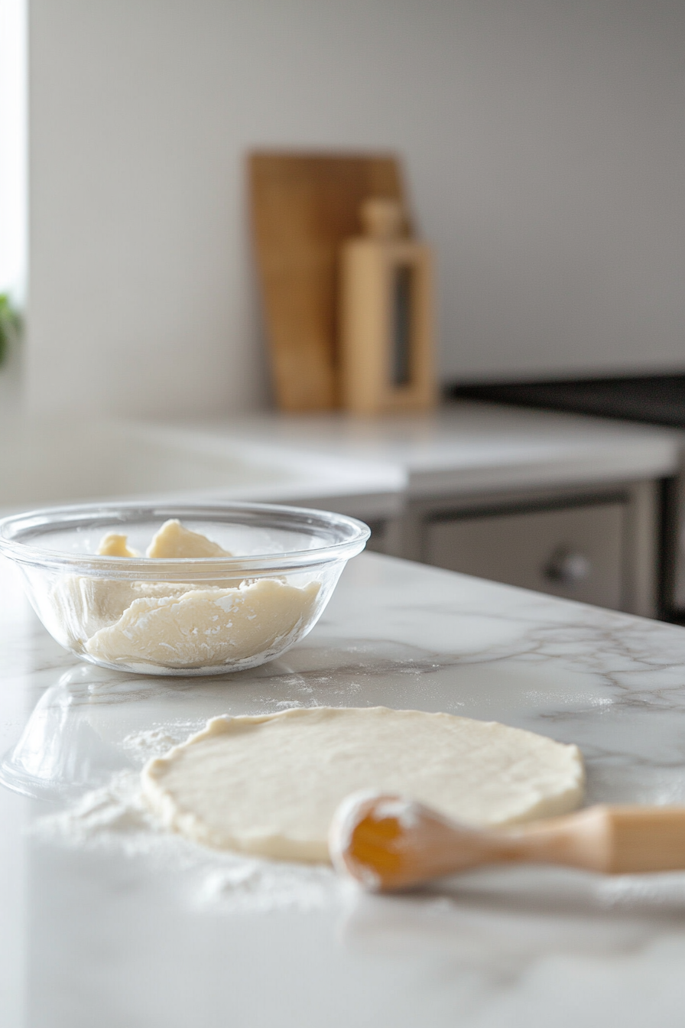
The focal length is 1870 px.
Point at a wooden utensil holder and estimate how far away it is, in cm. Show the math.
Position in the image: (386, 317)
Edges: (382, 200), (388, 411)
Size in pixels = √((388 - 382)² + (411 - 200)²) = 211 px
Physical size ≈ 30.9 cm
Distance = focal length · physical size / size in pixels = 1870 · 30.9 / 211 = 273.9 cm
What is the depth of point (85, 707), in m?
1.237
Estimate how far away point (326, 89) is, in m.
2.762
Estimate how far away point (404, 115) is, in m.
2.852
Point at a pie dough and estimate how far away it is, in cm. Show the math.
Position in the image: (342, 759)
Edges: (145, 785), (579, 762)
Size in pixels = √((579 - 145)² + (785 - 762)²) = 435 px
Physical size ≈ 26.2 cm
Distance = focal length · physical size / size in pixels = 1870 · 26.2 / 435 = 112.6 cm
